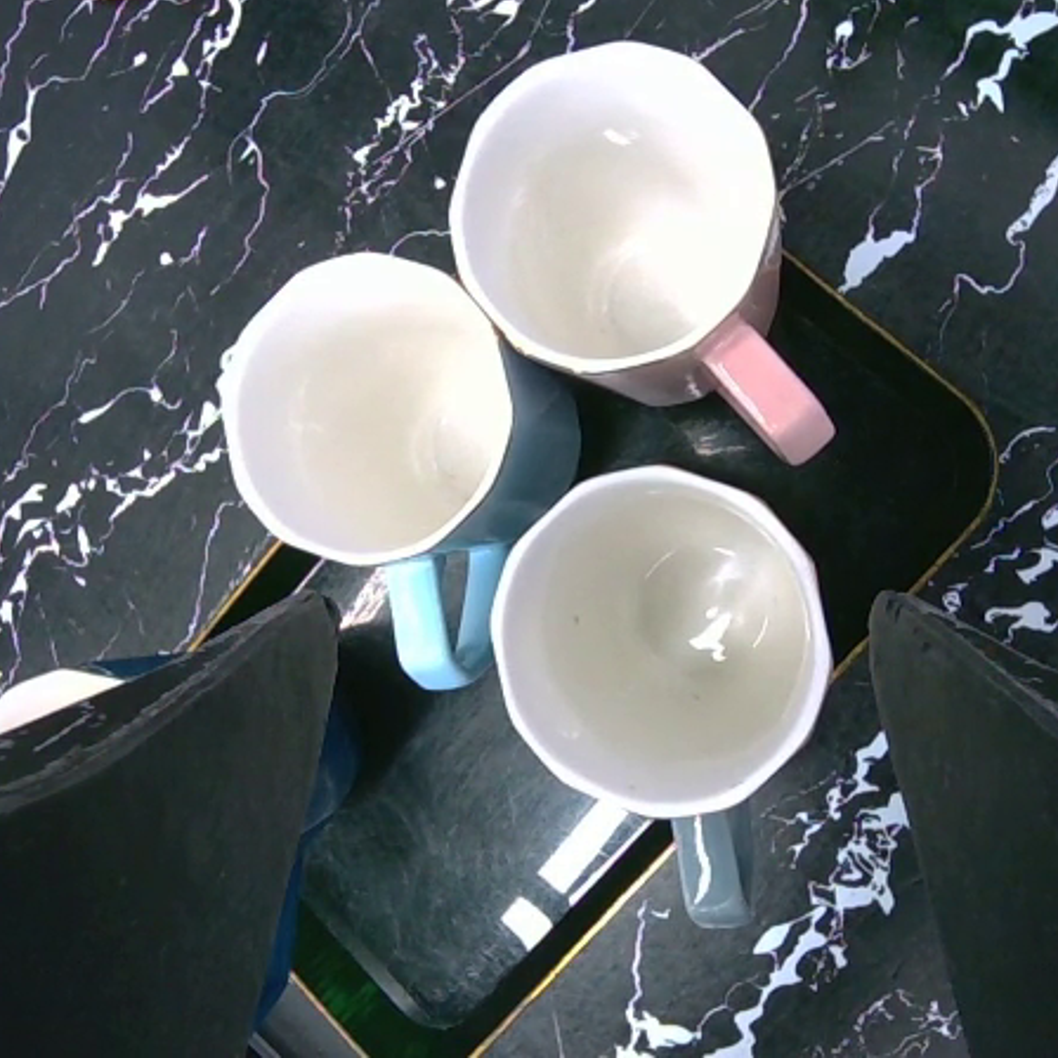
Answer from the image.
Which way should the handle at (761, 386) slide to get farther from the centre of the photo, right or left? right
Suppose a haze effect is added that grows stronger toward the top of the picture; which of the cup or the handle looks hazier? the cup
